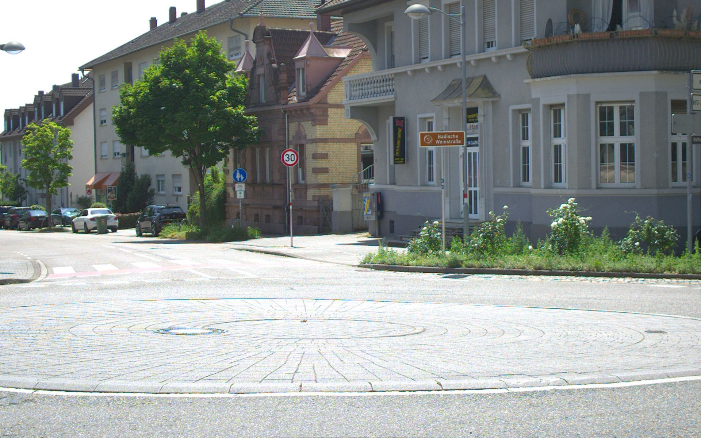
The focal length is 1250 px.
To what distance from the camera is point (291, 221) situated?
5533cm

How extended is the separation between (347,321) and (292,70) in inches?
1615

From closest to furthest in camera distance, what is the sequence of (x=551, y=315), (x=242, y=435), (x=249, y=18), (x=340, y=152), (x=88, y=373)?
(x=242, y=435)
(x=88, y=373)
(x=551, y=315)
(x=340, y=152)
(x=249, y=18)

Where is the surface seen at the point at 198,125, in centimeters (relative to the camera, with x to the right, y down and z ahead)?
(-639, -380, 5345)

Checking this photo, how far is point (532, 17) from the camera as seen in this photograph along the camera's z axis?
117 ft

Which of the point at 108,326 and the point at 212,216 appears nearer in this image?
the point at 108,326

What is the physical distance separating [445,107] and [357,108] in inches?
259

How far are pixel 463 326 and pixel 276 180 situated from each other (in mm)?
43099

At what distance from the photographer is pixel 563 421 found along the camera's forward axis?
25.6ft

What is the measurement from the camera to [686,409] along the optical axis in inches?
329

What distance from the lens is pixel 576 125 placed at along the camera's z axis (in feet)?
107

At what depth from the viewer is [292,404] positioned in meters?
8.28

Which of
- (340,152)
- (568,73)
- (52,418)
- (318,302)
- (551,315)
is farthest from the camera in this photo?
(340,152)

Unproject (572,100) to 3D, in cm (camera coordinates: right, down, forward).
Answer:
(581, -294, 3248)

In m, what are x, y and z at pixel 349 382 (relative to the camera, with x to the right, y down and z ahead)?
(0.01, 1.22, 9.12)

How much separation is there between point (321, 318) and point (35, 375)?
6073mm

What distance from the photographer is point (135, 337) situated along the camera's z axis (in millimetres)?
12518

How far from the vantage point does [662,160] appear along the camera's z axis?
1234 inches

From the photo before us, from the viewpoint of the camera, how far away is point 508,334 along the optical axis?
43.9 feet

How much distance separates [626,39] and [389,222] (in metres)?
16.4

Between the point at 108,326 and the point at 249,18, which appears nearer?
the point at 108,326

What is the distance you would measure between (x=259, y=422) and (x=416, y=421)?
3.21 feet

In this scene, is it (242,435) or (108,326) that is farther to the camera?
(108,326)
